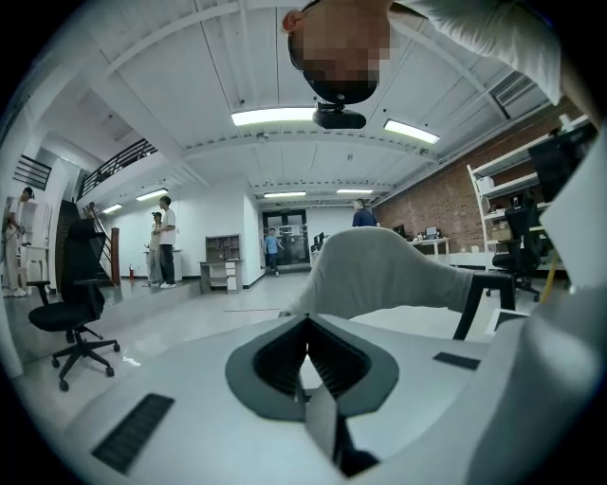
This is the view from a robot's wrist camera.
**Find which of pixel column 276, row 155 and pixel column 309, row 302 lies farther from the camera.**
pixel column 276, row 155

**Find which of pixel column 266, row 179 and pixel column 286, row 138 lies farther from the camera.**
pixel column 266, row 179

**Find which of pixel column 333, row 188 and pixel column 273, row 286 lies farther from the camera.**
pixel column 333, row 188

